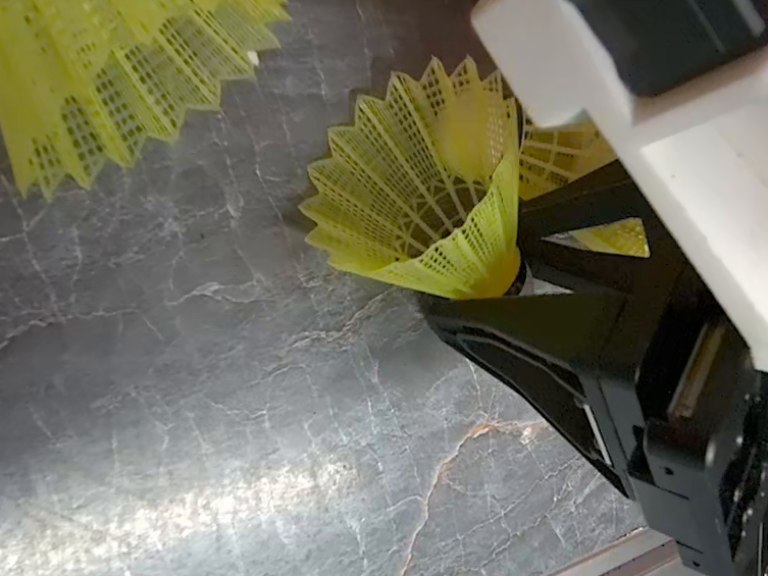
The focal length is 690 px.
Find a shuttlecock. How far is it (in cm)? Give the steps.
Pixel: (411, 209)
Endpoints: (410, 77), (410, 288)
Size in the image = 288 - 77 = 211 px
True size ≈ 6.2 cm
Distance = focal length * true size / size in the image = 690 * 6.2 / 211 = 20.3 cm
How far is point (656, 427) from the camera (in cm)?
14.1
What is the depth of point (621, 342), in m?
0.153
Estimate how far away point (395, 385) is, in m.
0.224
